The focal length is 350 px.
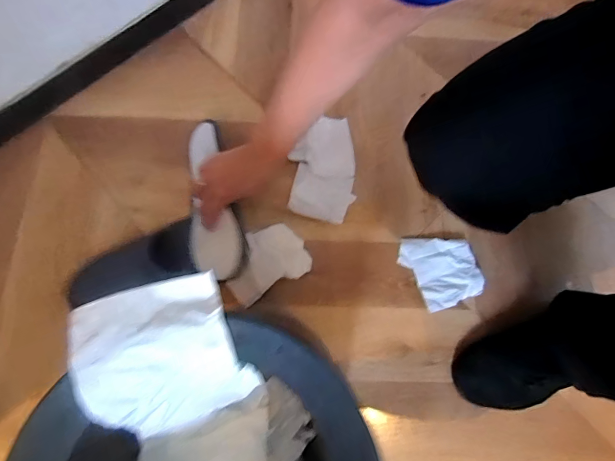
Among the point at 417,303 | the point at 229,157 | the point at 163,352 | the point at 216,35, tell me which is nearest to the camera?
the point at 163,352

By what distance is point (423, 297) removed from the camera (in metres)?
0.579

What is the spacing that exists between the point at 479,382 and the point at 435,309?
121 millimetres

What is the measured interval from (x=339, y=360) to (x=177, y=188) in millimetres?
394

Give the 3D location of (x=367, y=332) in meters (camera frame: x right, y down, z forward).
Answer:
(0.097, 0.164, 0.559)

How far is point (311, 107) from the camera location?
1.308 ft

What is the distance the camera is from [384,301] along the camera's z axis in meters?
0.573

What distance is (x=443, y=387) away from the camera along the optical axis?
54.3 centimetres

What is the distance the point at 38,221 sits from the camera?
1.920 ft

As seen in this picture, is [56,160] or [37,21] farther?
[37,21]

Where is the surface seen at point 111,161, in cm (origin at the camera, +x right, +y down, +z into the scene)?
(-34.6, -12.1, 61.4)

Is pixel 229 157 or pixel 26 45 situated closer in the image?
pixel 229 157

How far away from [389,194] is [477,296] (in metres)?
0.226

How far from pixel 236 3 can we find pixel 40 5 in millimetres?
381

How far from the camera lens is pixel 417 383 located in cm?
54.5

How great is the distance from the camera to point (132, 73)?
2.187ft

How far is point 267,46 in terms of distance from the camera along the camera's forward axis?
2.351ft

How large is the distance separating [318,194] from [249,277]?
0.620ft

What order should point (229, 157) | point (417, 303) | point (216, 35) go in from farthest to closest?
point (216, 35)
point (417, 303)
point (229, 157)

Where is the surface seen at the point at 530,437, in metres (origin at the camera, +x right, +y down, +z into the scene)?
(0.347, 0.323, 0.541)

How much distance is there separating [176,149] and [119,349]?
0.470 meters

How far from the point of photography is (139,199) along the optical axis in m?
0.602

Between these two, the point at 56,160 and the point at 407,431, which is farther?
the point at 56,160
